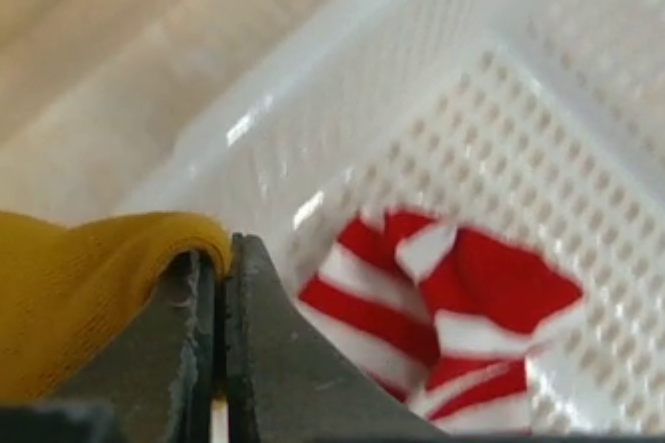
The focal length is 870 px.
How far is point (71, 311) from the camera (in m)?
0.14
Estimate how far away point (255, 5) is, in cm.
40.6
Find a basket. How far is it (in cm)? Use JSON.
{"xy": [561, 81], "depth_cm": 39.9}
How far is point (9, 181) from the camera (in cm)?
37.8
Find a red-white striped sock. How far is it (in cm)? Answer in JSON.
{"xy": [437, 301], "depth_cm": 31.7}
